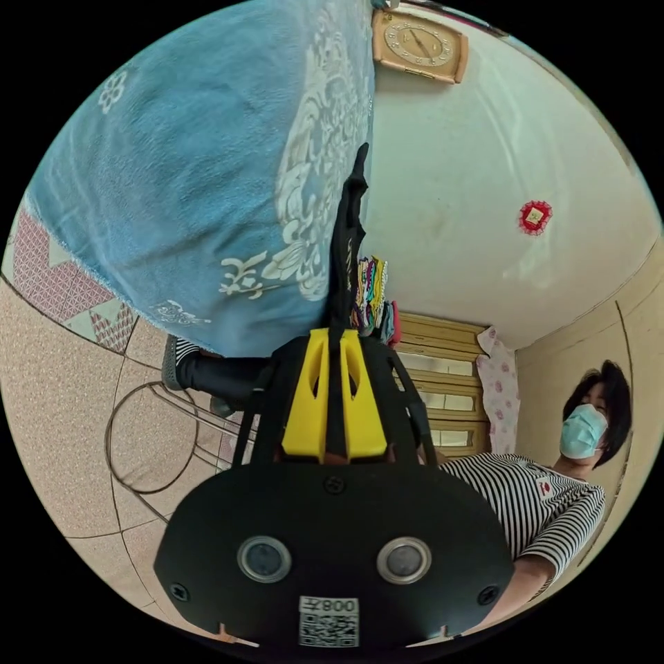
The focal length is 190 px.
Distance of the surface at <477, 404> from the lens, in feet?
7.8
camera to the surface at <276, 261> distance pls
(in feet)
0.6
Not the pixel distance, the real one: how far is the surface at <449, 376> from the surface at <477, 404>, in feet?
2.1
